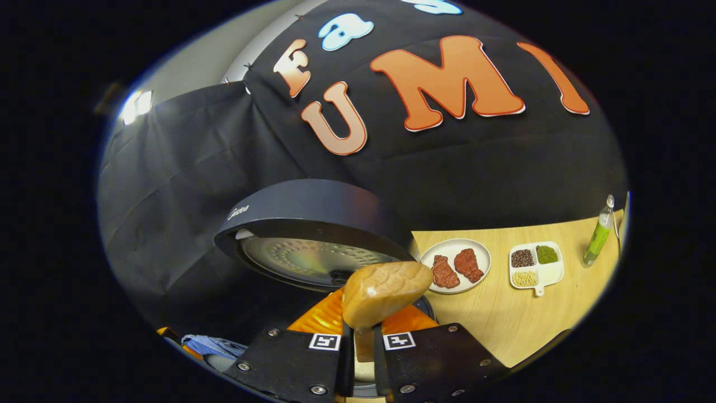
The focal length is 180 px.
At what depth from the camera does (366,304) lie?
0.074 m

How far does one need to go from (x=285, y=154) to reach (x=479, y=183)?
85.5 centimetres

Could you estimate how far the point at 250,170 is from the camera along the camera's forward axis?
714 mm

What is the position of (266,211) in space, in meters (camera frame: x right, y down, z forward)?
(-0.057, 0.004, 0.100)

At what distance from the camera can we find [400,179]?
593 mm

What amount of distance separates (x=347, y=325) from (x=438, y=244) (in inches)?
18.85

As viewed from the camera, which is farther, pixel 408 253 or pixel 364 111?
pixel 364 111

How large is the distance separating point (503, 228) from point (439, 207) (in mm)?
251

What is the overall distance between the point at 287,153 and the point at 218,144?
0.373 meters

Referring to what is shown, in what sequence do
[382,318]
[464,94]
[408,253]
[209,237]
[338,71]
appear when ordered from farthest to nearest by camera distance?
[209,237] > [338,71] > [464,94] > [408,253] > [382,318]

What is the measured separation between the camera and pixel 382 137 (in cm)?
52.8

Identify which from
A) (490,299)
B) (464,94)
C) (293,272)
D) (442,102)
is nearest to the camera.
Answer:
(293,272)

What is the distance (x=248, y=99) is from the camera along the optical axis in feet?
2.311

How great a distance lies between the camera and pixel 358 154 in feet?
2.023

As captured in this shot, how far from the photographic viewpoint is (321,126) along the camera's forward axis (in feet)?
2.024

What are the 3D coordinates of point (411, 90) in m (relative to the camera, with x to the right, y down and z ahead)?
(0.144, -0.357, 0.380)

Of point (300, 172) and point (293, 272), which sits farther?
point (300, 172)

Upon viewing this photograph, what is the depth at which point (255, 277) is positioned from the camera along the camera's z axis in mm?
726

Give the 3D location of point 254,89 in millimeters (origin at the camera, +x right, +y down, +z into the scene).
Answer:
(-572, -721, 651)

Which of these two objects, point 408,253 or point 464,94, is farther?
point 464,94

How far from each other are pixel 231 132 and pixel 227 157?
15.4cm

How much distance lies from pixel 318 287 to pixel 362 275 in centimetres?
20.6

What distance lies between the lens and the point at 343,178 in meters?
0.727
